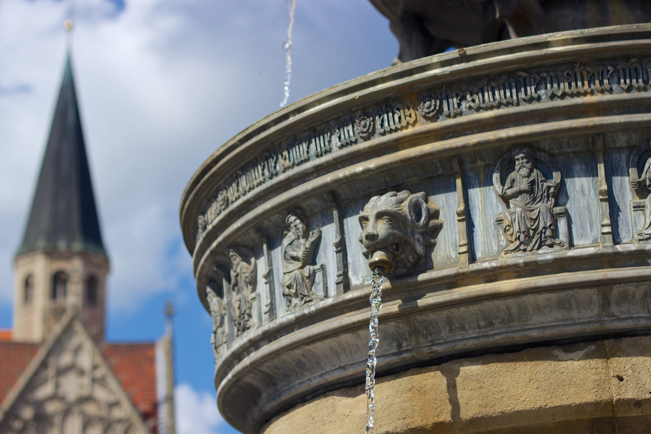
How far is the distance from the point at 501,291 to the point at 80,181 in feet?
242

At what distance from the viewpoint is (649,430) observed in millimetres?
4656

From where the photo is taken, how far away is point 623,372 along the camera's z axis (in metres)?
4.65

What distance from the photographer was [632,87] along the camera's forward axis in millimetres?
4758

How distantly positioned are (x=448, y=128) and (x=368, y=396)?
1333 millimetres

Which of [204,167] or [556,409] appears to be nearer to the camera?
[556,409]

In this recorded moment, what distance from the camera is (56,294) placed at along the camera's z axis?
73750 mm

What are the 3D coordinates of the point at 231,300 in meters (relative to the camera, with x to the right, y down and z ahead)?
(-0.54, 0.48, 5.91)

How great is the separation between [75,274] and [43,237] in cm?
674

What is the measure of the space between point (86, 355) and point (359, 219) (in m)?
56.4

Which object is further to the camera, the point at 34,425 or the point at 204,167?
the point at 34,425

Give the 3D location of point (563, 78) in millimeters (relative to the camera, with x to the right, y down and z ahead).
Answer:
(1114, -648, 4824)

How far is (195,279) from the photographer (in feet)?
20.9

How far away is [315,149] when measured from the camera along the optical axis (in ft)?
17.4

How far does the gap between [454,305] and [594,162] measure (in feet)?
3.06

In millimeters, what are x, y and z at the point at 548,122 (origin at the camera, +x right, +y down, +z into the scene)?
(1035, -438, 4793)

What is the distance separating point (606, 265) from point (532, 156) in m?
0.62

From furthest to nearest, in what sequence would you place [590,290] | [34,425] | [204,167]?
1. [34,425]
2. [204,167]
3. [590,290]

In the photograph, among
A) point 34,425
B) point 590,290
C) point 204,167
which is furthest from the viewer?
point 34,425

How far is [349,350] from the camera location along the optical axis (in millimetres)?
5176

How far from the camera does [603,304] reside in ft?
15.3

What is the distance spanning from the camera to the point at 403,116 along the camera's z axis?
505 cm

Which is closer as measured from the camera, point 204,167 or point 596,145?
point 596,145
